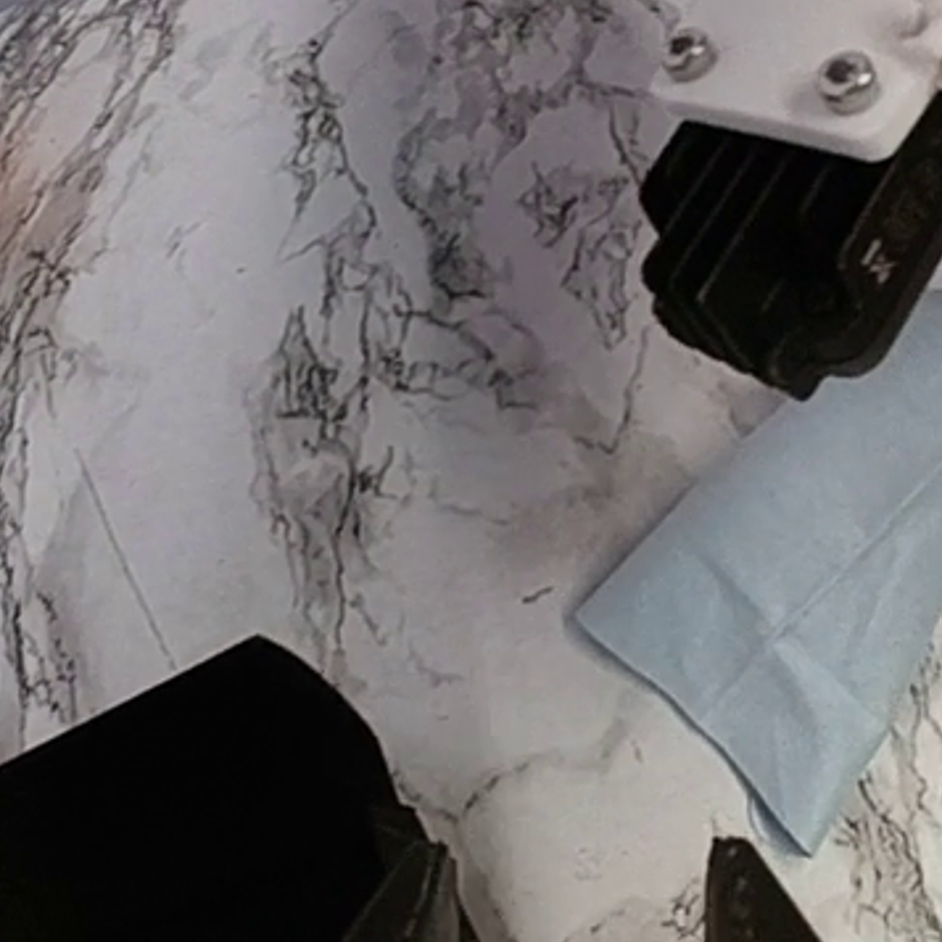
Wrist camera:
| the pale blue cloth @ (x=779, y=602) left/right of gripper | Right |
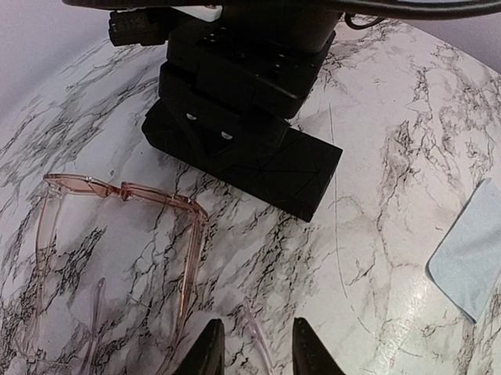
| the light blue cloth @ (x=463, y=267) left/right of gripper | Right |
